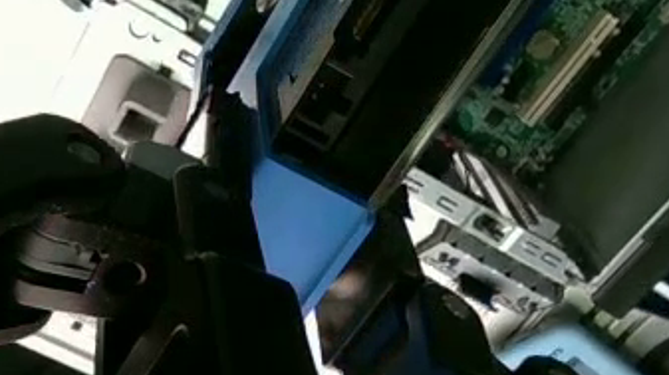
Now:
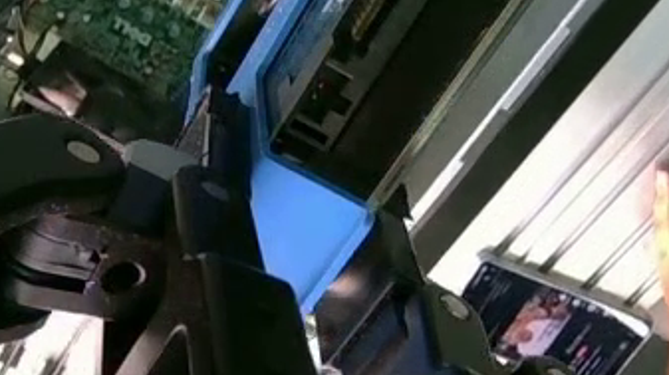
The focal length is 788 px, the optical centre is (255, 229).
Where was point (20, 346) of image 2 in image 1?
hidden
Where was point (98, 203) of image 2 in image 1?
on the gripper
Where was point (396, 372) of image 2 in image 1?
on the gripper
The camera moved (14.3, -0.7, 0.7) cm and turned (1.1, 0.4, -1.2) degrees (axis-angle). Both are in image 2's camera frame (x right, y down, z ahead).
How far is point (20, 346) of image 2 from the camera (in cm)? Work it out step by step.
Same point in image 1: hidden, so can't triangulate
Depth ≈ 62.1 cm
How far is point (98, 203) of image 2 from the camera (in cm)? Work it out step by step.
Same point in image 1: it moves with the camera, so can't triangulate
Depth ≈ 10.7 cm
